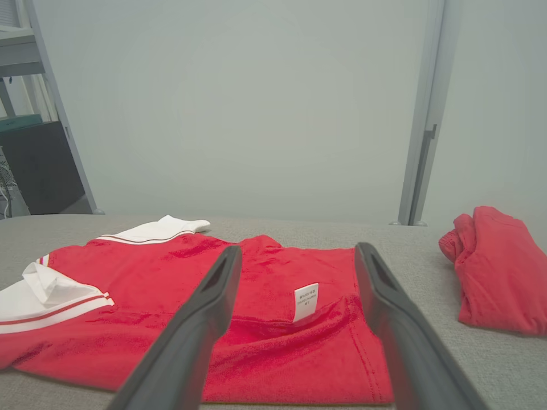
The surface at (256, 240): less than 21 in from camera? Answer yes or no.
yes

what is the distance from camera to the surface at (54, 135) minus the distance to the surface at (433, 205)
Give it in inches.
36.7 in more distance.

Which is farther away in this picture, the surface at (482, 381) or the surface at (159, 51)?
The surface at (159, 51) is farther.

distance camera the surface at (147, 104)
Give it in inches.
31.0 in.

